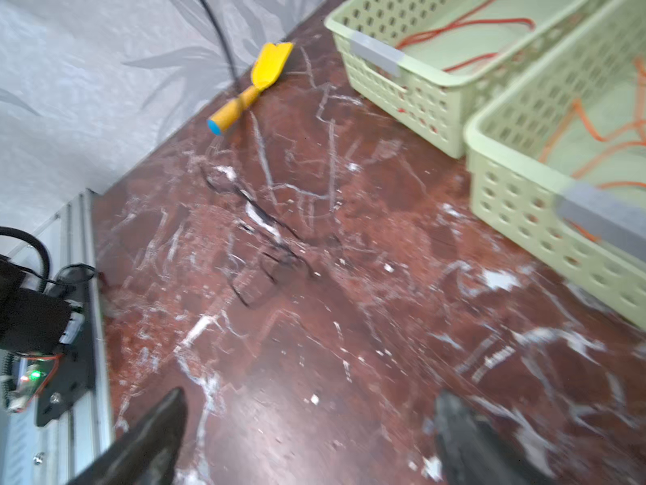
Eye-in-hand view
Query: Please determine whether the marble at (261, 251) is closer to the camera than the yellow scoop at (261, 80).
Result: Yes.
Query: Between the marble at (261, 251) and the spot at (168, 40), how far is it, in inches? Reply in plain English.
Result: Measured in 3D, the distance from the spot at (168, 40) to the marble at (261, 251) is 18.1 inches.
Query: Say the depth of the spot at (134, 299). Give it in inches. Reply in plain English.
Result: The spot at (134, 299) has a depth from the camera of 12.8 inches.
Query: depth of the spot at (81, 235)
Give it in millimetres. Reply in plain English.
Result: Seen from the camera, the spot at (81, 235) lies at a depth of 446 millimetres.
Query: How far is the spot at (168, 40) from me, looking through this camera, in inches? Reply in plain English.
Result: From the viewpoint of this photo, the spot at (168, 40) is 19.2 inches away.
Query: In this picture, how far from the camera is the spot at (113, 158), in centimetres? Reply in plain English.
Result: The spot at (113, 158) sits 53.0 centimetres from the camera.
